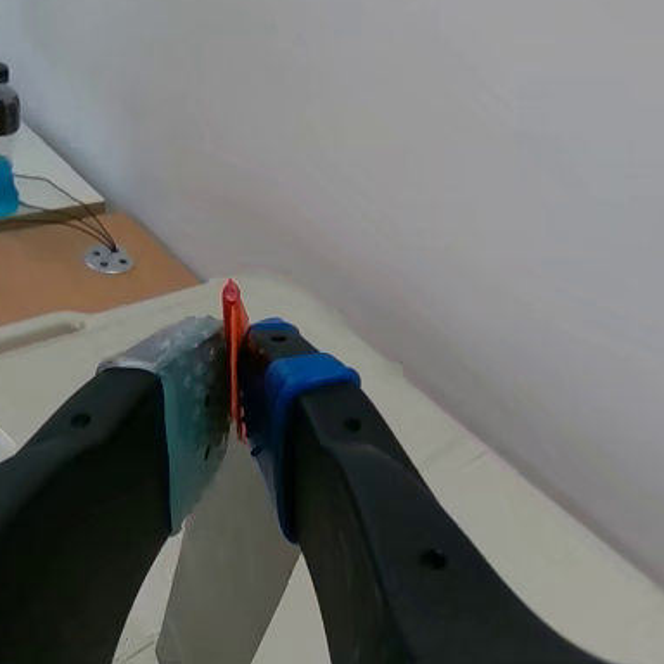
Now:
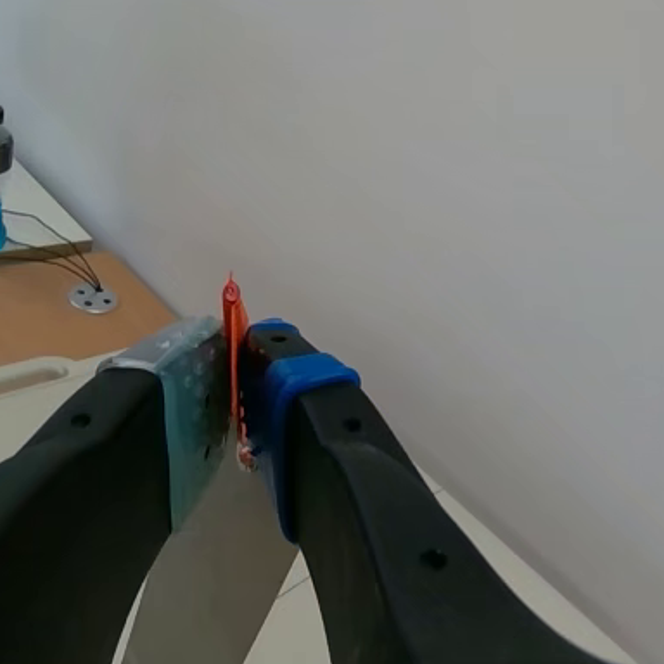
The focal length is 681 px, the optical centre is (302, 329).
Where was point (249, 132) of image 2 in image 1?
[260, 78]
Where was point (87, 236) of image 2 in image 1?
[99, 197]
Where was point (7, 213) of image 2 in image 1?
[18, 177]
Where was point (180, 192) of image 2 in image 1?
[192, 146]
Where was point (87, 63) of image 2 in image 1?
[91, 17]
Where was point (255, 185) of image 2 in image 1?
[267, 134]
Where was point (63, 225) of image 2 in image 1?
[75, 187]
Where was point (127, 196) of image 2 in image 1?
[138, 153]
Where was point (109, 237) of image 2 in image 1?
[122, 198]
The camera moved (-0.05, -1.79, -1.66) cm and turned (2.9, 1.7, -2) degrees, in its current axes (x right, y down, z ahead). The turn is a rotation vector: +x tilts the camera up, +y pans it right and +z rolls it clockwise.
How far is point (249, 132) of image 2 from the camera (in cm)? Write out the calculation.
Match in image 1: (260, 78)
Lens distortion: small
Corrected for the turn = (260, 78) rotated by (-2.9, -1.7, 2) degrees = (249, 114)
Shift in y = 114 - 132 = -18 px
Pixels from centre = 114 - 329 = -215 px
Depth = (focal length * move down - pixels from centre * move ahead) / shift = (681 * (-1.79) - (-215) * (-1.66)) / (-18) = (-1218.99 - 356.9) / (-18) = -1575.89 / (-18) = 87.5 cm
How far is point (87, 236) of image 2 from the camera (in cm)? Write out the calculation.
Match in image 1: (99, 197)
Lens distortion: small
Corrected for the turn = (99, 197) rotated by (-2.9, -1.7, 2) degrees = (83, 224)
Shift in y = 224 - 236 = -12 px
Pixels from centre = 224 - 329 = -105 px
Depth = (focal length * move down - pixels from centre * move ahead) / shift = (681 * (-1.79) - (-105) * (-1.66)) / (-12) = (-1218.99 - 174.3) / (-12) = -1393.29 / (-12) = 116.1 cm
